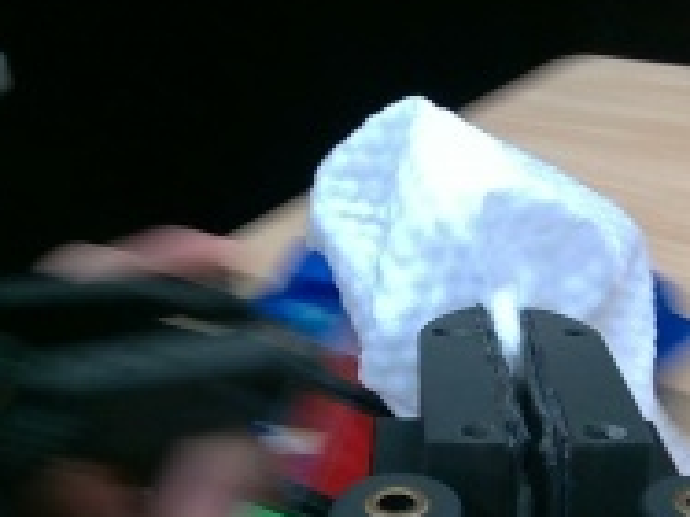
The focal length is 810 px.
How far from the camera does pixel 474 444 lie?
0.245 feet

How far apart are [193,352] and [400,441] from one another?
0.255ft

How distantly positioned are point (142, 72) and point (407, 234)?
0.918m

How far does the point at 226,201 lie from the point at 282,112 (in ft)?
0.484

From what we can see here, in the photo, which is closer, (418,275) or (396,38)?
(418,275)

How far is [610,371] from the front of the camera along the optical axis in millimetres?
86

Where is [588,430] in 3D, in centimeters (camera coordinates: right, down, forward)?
(2.4, 1.7, 7.5)

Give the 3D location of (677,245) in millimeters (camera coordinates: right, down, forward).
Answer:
(165, -7, 383)

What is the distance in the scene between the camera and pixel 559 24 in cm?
147.5

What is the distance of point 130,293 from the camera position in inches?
6.47

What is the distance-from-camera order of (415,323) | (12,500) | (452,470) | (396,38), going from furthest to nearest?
(396,38) > (12,500) > (415,323) > (452,470)

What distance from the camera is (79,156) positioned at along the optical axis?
0.944 metres

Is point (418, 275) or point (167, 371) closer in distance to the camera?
point (418, 275)

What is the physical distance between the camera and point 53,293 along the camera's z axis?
0.537 ft

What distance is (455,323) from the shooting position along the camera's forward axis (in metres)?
0.103

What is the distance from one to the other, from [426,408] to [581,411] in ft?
0.052

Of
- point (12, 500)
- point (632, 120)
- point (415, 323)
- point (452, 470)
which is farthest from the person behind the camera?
point (632, 120)

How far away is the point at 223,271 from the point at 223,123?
0.919 meters

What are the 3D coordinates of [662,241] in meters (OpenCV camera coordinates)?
(0.159, -0.009, 0.389)

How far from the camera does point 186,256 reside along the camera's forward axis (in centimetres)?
17.3

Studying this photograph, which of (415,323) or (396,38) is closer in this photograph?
(415,323)

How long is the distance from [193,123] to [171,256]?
894 millimetres

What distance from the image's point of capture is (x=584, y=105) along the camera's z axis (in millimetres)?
565
